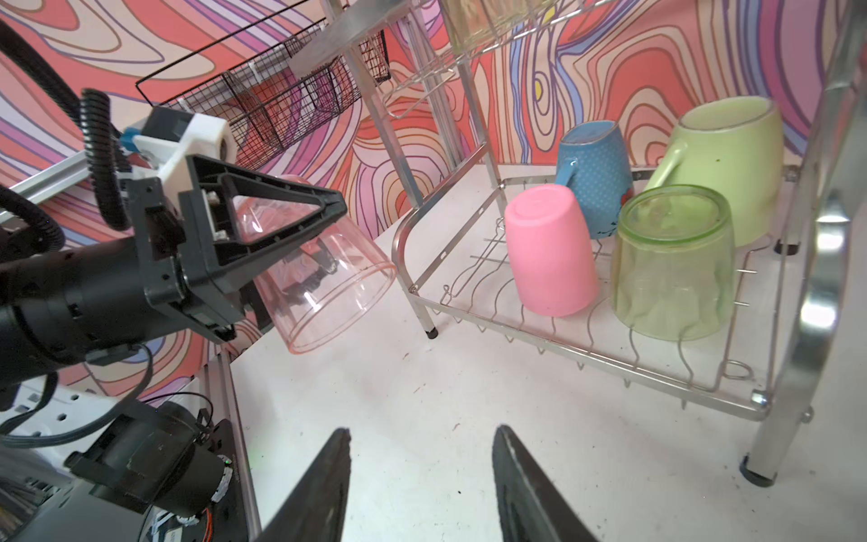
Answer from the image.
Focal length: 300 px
Q1. The pale-green mug at (731,159), left or right of the fingertips, and how much? (Unit: centimeters)
A1. 25.1 right

Q2. What's the left-right separation from the fingertips to the pink tumbler at (549,249)? (Unit: centimeters)
A2. 11.7 right

Q3. If the hand keeps moving straight where it points, how far until the fingertips are level with the blue mug at (593,175)? (Unit: centimeters) Leave out the unit.
A3. 25.8

